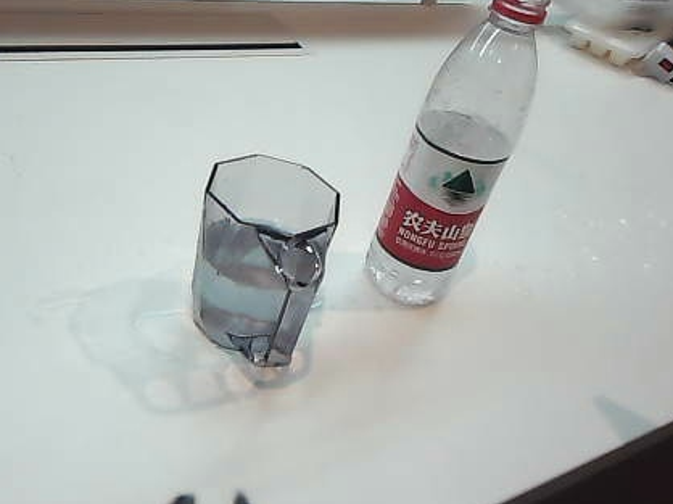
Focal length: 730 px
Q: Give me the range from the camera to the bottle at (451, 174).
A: 468 mm
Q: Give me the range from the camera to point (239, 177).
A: 439 mm
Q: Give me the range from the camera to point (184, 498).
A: 371 mm
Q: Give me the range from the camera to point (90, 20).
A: 787 mm
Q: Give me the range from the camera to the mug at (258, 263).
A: 402 mm
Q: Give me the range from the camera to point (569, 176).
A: 786 mm
